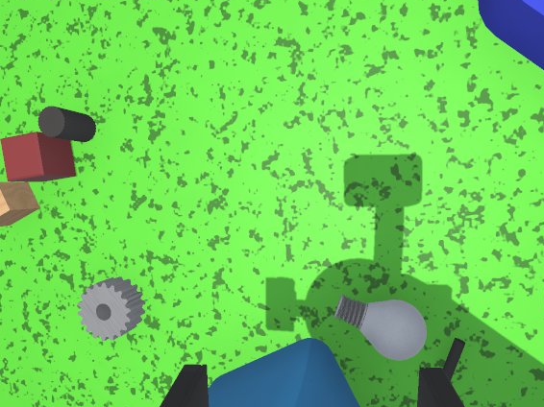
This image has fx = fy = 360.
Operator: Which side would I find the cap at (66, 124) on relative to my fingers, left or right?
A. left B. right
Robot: A. left
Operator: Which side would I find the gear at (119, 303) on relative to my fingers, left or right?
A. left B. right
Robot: A. left
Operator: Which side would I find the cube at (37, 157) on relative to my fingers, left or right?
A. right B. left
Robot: B. left
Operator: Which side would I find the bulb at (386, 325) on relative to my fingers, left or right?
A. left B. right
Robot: B. right
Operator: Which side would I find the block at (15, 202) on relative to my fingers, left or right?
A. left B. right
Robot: A. left
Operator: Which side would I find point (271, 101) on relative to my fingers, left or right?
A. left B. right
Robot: A. left
